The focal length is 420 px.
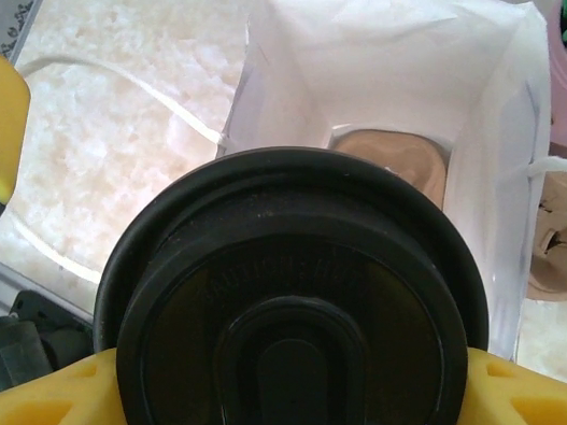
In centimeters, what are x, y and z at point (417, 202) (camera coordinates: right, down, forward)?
(2.8, -0.2, 8.6)

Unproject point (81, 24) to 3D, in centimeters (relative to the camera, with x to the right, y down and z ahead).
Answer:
(-25.1, -23.4, 52.7)

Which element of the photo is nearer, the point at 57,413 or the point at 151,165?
the point at 57,413

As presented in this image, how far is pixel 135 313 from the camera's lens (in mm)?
76

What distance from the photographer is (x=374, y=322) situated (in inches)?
3.06

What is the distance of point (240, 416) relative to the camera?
7.9 centimetres

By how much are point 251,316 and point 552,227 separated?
360 millimetres

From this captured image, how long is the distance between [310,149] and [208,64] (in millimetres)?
435

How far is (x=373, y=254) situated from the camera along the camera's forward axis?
2.92 inches

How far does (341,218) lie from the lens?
73 millimetres

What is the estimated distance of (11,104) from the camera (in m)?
0.12

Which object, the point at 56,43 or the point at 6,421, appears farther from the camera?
the point at 56,43

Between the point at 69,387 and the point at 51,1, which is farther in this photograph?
the point at 51,1

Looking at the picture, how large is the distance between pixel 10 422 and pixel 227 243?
4.7 cm

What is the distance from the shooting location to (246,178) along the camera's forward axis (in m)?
0.09

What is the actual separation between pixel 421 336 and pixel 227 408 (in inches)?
1.51

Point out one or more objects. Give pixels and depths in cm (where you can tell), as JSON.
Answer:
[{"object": "takeout coffee", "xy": [289, 308], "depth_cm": 7.4}, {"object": "open white bag", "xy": [386, 50]}]

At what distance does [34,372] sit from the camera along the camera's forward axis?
36.3 cm
